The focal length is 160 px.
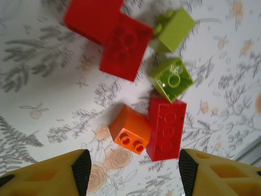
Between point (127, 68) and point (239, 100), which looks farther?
point (239, 100)

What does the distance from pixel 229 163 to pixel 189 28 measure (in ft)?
0.351

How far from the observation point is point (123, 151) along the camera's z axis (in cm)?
18.0

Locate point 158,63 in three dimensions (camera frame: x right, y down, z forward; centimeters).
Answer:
(2.8, -3.6, 16.5)

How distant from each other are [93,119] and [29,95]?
61 millimetres

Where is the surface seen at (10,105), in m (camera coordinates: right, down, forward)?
(-0.105, 0.006, 0.136)

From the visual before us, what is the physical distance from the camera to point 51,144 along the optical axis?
0.155 metres

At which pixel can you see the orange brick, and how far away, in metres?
(129,130), 0.143 metres

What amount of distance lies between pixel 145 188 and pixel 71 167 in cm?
16.5

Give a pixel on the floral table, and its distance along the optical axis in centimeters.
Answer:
(44, 94), 14.2 centimeters

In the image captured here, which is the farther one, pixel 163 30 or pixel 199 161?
pixel 163 30

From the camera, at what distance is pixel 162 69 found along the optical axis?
14.7 cm

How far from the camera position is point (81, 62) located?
14.4cm

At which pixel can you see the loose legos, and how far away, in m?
(171, 77), 0.154 m

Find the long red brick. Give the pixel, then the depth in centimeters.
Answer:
(165, 127), 16.1 centimeters

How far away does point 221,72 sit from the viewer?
0.191 metres

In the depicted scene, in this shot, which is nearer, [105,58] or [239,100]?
[105,58]

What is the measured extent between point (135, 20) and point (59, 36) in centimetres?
6.5

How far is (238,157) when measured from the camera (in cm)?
24.1

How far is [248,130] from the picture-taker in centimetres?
23.3

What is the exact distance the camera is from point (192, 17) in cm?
16.3
